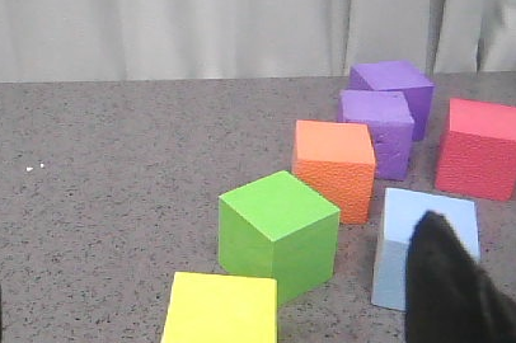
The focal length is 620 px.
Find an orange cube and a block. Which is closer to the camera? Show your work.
Orange cube: at (333, 154), depth ~ 48.4 cm
Block: at (220, 342), depth ~ 32.4 cm
Compare the depths: 32.4 < 48.4
Closer to the camera: block
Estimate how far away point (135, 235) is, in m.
0.493
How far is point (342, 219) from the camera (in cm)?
50.6
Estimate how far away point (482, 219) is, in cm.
51.5
